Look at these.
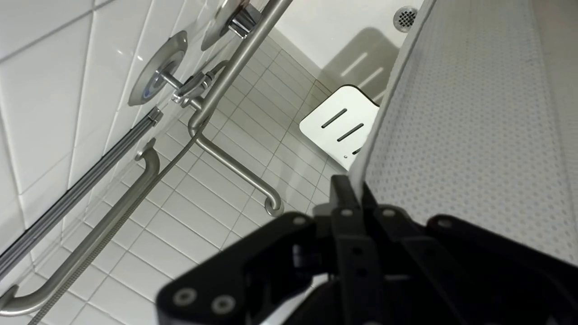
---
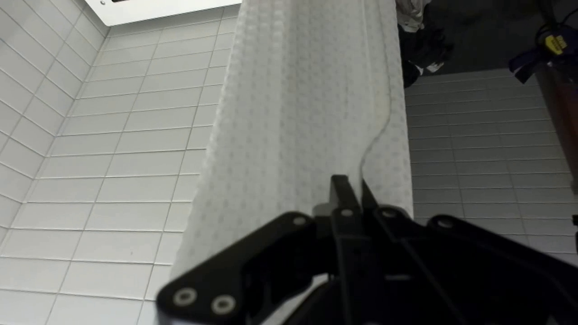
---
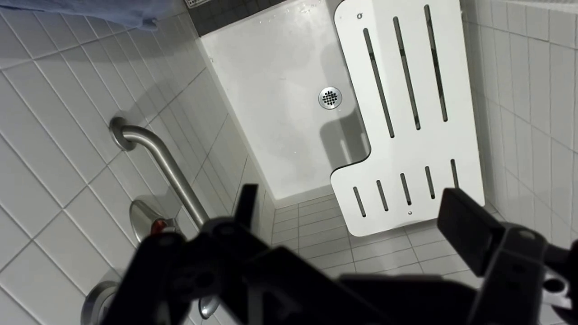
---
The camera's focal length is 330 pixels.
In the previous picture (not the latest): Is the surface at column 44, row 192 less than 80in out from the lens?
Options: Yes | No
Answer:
Yes
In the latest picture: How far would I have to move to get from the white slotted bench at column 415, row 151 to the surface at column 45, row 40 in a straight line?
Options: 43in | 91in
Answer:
43in
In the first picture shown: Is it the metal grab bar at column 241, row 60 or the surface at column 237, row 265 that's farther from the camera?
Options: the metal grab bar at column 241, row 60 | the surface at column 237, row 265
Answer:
the metal grab bar at column 241, row 60
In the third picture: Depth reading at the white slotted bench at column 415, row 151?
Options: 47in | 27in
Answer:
47in
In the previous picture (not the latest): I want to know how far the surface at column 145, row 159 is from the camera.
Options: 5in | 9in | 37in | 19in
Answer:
37in
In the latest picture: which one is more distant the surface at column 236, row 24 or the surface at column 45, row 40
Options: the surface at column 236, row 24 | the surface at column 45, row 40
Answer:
the surface at column 236, row 24
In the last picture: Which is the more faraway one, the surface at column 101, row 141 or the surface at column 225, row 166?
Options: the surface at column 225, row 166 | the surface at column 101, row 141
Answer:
the surface at column 225, row 166
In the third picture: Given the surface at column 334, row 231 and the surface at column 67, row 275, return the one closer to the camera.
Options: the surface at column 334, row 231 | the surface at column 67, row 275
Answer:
the surface at column 67, row 275
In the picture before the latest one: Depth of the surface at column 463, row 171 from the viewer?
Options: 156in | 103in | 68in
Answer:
68in
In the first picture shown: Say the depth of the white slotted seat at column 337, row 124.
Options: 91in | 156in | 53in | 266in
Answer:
53in
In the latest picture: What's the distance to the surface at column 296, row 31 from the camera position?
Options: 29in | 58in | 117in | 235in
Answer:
58in
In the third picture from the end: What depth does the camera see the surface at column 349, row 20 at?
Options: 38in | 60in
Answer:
60in
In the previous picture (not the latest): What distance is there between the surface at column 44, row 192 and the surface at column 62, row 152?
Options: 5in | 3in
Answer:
5in
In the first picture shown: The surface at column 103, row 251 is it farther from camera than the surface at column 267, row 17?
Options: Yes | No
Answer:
Yes
